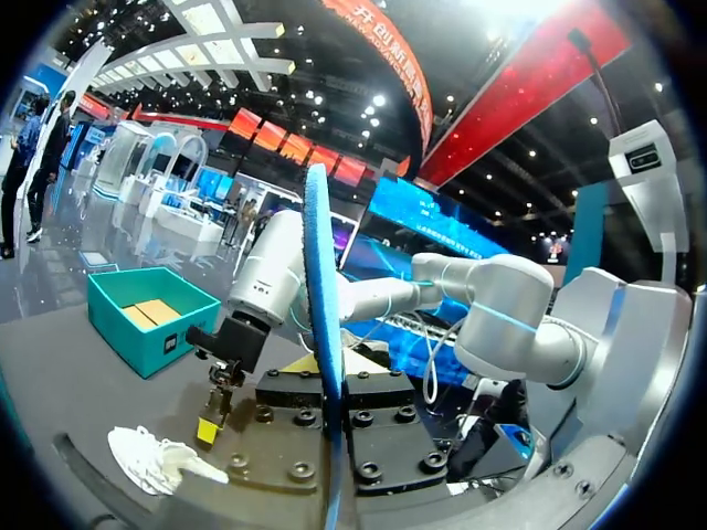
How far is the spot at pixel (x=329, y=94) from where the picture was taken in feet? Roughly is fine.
15 feet.

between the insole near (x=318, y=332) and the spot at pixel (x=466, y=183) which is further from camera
The spot at pixel (x=466, y=183).

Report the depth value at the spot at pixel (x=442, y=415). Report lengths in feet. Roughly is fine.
6 feet.

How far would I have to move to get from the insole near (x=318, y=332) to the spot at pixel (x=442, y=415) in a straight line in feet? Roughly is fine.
9 feet.

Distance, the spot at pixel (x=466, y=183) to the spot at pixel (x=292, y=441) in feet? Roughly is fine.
24 feet.

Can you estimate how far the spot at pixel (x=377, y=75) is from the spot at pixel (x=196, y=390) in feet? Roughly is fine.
17 feet.

